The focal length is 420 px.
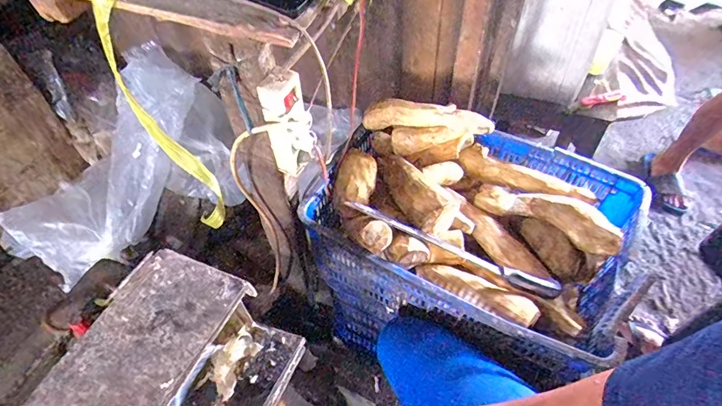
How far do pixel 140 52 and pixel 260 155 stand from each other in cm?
99.9

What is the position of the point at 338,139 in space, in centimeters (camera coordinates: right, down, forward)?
(-7.1, -20.1, 132.7)

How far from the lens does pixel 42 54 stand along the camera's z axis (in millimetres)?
1371

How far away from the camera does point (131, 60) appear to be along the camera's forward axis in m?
1.42

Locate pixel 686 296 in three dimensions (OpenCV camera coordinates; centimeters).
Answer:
(100.5, 29.0, 129.1)

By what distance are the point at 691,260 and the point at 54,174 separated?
2.23 metres

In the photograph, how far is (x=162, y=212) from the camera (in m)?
1.43

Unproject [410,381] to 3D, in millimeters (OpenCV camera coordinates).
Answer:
(85, 308, 721)

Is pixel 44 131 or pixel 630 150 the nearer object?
pixel 44 131

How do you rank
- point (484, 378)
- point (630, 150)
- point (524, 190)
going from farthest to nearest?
point (630, 150)
point (524, 190)
point (484, 378)

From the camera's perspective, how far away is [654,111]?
1732mm

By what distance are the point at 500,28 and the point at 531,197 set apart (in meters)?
0.35

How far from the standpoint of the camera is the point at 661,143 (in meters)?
1.73

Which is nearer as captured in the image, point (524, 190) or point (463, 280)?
point (463, 280)

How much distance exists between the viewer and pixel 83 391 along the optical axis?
18.82 inches

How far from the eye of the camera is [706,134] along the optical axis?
1.51 metres

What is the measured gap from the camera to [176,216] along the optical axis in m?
1.46

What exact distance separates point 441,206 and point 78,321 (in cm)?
90.1

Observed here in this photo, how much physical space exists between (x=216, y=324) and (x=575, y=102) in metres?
1.15

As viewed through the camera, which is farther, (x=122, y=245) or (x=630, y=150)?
(x=630, y=150)

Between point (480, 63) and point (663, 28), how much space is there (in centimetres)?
162.2

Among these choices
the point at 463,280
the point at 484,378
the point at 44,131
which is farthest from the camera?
the point at 44,131

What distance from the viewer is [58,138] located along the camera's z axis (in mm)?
1507
